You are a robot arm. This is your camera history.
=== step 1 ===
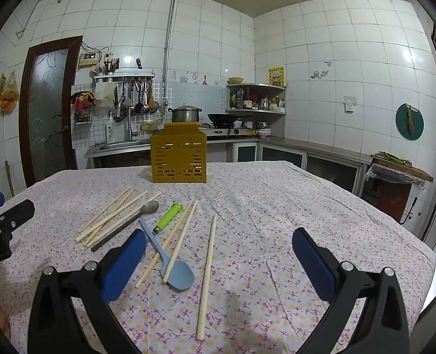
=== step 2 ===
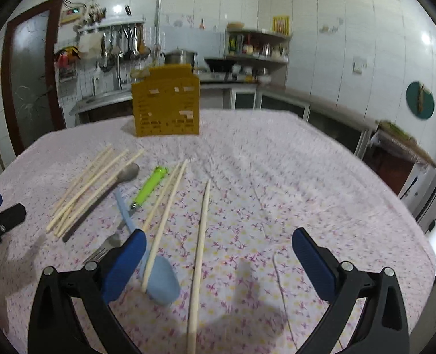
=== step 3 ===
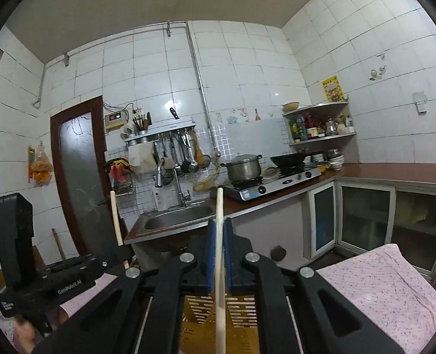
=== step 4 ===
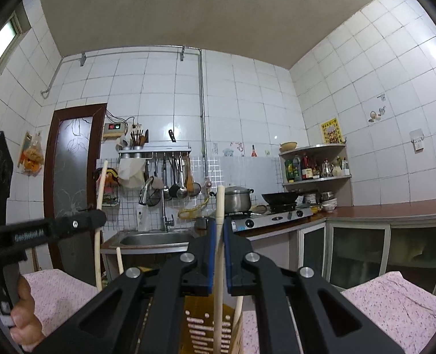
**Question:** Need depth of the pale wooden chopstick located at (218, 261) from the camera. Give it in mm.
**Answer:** 112

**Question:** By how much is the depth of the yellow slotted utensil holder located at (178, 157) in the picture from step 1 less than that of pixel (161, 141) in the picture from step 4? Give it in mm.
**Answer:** 968

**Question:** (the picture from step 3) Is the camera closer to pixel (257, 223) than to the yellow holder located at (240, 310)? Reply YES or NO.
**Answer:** NO

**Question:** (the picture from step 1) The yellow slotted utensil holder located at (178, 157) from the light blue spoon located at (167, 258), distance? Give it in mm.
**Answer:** 306

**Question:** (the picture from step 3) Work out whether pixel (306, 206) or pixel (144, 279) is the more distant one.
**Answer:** pixel (306, 206)

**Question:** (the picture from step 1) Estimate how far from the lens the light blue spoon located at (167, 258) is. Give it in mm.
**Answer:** 195

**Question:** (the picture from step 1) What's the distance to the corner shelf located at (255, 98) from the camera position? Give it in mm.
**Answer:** 2025

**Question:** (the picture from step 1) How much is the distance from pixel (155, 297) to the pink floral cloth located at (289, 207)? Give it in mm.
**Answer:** 293

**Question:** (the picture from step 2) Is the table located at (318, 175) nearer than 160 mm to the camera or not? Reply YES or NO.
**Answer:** NO

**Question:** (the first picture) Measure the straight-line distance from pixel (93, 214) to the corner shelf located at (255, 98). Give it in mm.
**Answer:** 2158

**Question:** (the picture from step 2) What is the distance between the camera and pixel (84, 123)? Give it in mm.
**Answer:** 803

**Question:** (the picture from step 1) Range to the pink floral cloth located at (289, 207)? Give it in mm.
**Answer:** 336

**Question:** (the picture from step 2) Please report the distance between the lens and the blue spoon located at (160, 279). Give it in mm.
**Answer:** 125

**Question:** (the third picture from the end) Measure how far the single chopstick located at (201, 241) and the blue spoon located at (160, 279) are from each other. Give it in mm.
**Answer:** 57

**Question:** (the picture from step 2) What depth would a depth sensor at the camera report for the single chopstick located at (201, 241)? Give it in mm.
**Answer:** 167

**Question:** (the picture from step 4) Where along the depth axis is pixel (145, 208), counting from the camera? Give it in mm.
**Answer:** 1260

